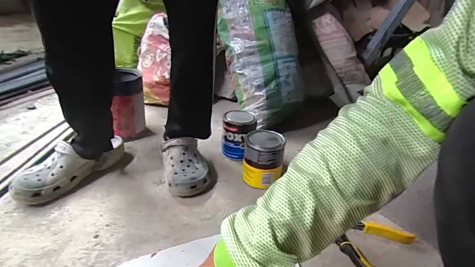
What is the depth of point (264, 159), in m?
0.702
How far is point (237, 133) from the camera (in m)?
0.821
